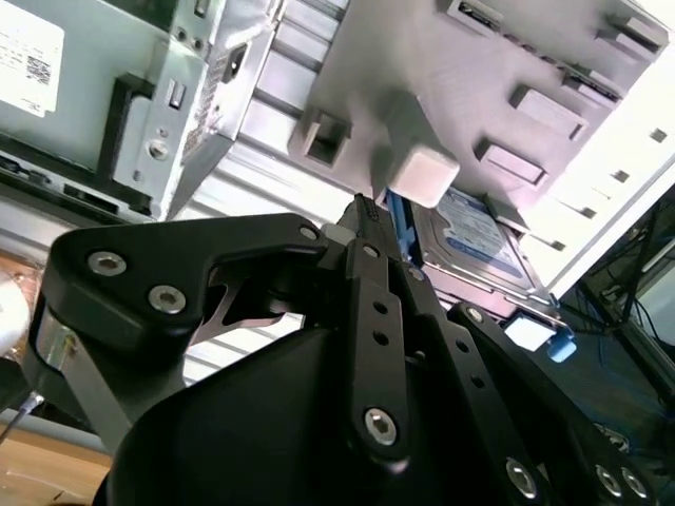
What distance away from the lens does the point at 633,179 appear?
358 millimetres

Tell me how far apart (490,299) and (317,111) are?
0.190 metres

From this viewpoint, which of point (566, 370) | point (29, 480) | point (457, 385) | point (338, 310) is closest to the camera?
point (457, 385)

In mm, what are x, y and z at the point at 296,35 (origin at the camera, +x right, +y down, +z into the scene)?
(-29, -160, 310)

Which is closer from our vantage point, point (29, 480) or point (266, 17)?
point (266, 17)

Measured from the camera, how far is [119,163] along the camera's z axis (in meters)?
0.189

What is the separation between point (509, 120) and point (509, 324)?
0.171 m

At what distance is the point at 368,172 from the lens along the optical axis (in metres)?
0.361

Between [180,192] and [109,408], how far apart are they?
19.8cm

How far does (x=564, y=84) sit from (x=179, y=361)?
33.7 centimetres

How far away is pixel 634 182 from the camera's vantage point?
359mm

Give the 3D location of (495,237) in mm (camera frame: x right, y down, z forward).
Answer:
(115, -9, 303)

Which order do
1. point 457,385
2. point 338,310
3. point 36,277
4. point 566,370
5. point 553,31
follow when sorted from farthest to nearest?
point 566,370, point 36,277, point 553,31, point 338,310, point 457,385

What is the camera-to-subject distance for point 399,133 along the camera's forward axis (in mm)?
273

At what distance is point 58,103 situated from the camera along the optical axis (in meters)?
0.187

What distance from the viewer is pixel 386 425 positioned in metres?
0.067

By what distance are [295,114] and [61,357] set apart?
29.4cm

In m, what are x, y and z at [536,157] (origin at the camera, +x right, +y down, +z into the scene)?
(0.164, -0.076, 0.341)

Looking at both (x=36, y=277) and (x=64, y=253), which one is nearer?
(x=64, y=253)

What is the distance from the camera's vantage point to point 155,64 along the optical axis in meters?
0.176

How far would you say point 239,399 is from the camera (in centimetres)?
6.8

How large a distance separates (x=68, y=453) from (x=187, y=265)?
1000mm
